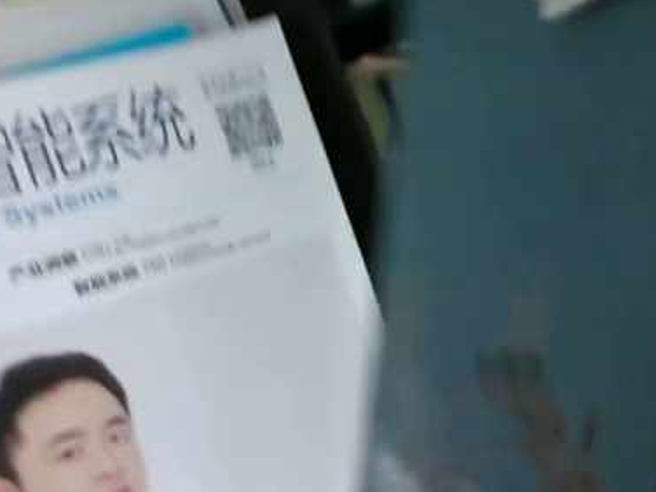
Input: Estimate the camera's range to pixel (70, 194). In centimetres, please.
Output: 37.7cm
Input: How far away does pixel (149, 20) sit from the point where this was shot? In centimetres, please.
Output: 43.8cm
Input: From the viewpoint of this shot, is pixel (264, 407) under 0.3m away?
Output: no
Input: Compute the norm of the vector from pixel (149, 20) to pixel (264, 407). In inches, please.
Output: 6.6in
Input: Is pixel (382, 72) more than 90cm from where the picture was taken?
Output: no
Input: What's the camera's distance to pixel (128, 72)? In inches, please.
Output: 15.6in
